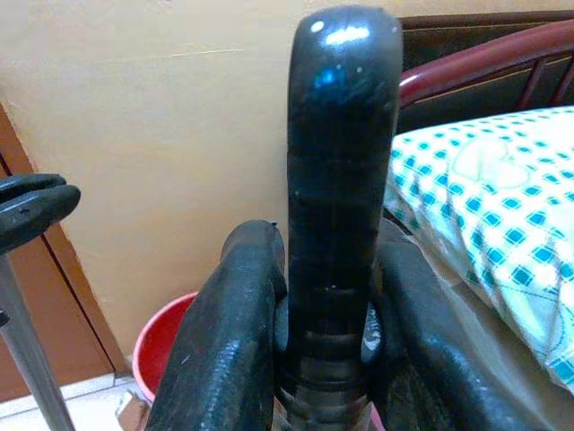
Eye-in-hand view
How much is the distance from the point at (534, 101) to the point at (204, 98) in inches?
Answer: 22.4 inches
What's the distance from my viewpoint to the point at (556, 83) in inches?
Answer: 24.9 inches
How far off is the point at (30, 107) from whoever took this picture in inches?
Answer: 20.6 inches
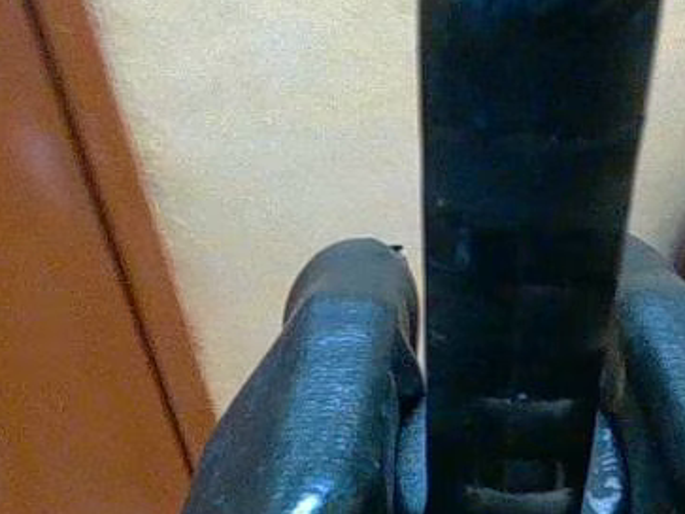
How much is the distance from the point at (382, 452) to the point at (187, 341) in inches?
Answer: 24.2 inches
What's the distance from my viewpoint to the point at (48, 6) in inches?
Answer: 21.2 inches
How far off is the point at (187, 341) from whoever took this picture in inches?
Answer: 26.1 inches
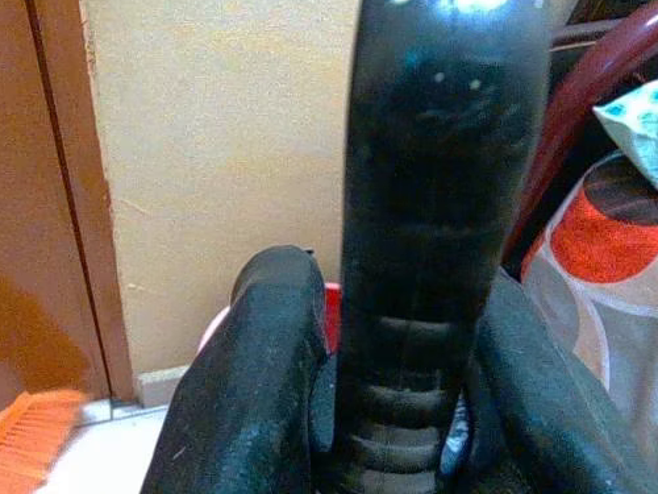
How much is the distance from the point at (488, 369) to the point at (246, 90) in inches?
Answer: 21.0 inches
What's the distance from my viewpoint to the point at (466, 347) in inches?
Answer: 2.4 inches
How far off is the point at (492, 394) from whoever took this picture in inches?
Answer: 2.6 inches
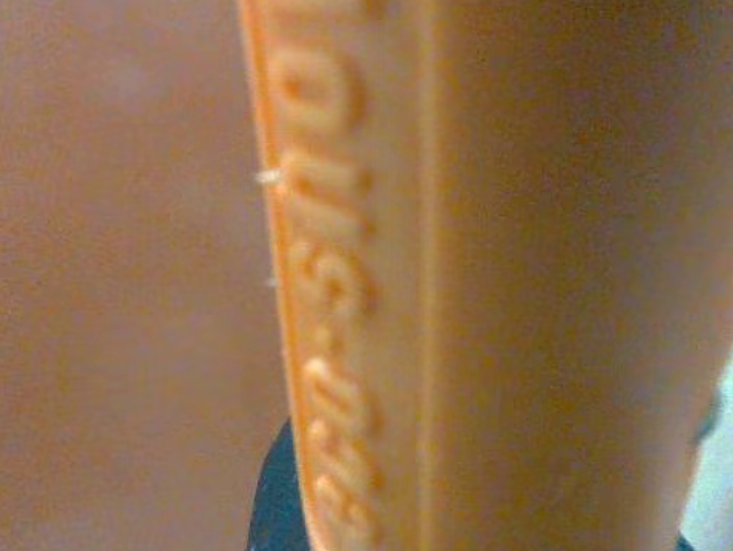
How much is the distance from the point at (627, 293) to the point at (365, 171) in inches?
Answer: 0.9 inches
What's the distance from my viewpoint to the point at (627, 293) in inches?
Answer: 1.9 inches
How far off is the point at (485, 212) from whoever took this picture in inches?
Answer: 1.9 inches
